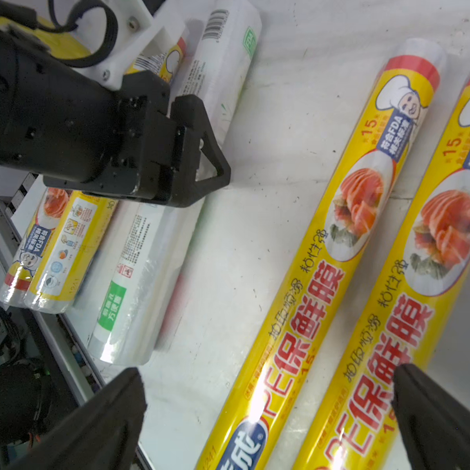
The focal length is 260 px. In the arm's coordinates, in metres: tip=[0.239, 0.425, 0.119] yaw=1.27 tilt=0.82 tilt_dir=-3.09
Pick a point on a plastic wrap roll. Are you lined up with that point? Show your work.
Plastic wrap roll: pixel (353, 431)
Spot straight below the gripper: (309, 354)
Error right in the image ≈ 0.023 m
Error up in the image ≈ -0.033 m
Image right, in the arm's axes = (cos(yaw), sin(yaw)) = (cos(1.27), sin(1.27)) = (0.296, 0.955)
Image up, in the arm's axes = (-sin(yaw), cos(yaw)) = (-0.955, 0.296)
Move = error right × image right + error up × image up = 0.023 × (0.296, 0.955) + (-0.033) × (-0.955, 0.296) = (0.038, 0.012) m
Target = tip + move = (0.239, 0.425) + (0.038, 0.012) = (0.277, 0.437) m
Distance to move = √(0.038² + 0.012²) = 0.040 m
Lined up (within 0.02 m)? 0.040 ≥ 0.02, so no
